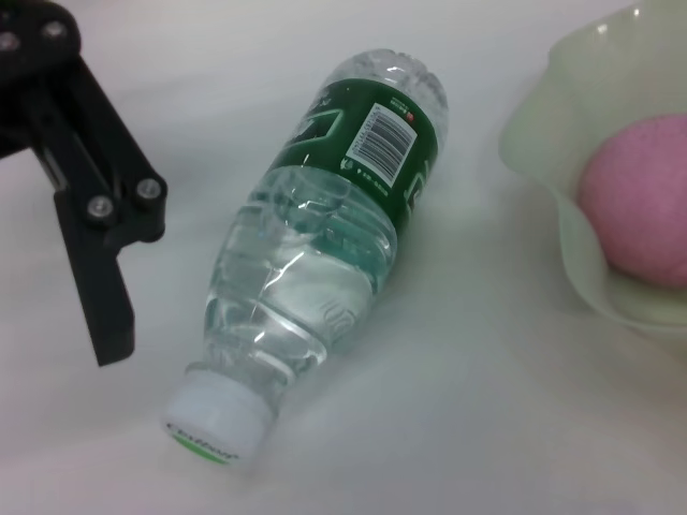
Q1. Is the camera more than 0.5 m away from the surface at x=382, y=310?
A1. nope

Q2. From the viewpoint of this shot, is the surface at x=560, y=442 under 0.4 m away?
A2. yep

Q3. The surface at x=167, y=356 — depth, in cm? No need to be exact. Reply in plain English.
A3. Relative to the camera, the surface at x=167, y=356 sits at a depth of 26 cm.

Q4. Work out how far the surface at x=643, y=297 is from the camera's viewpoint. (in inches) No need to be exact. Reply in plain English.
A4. Seen from the camera, the surface at x=643, y=297 lies at a depth of 10 in.

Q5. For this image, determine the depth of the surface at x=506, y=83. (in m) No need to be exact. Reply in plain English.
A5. The surface at x=506, y=83 is at a depth of 0.35 m.

